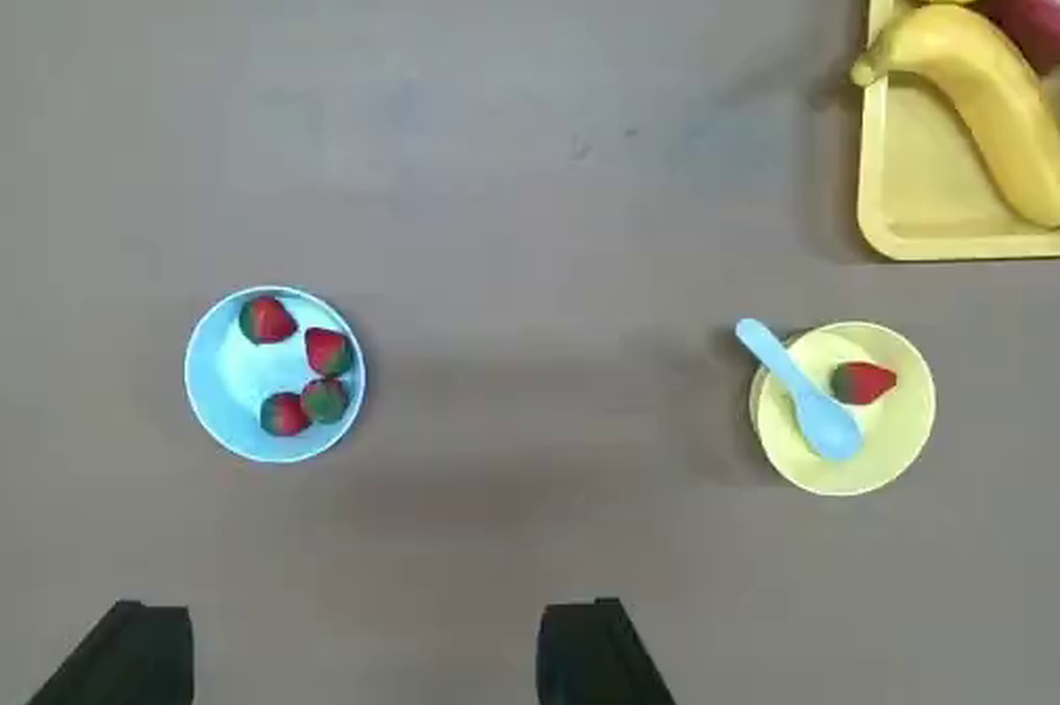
1. Cropping away the half of the image without the blue bowl @ column 276, row 374, which half would be kept, left or right?
left
2. To slide the blue bowl @ column 276, row 374 to the nearest side edge of the photo, which way should it move, left or right?
left
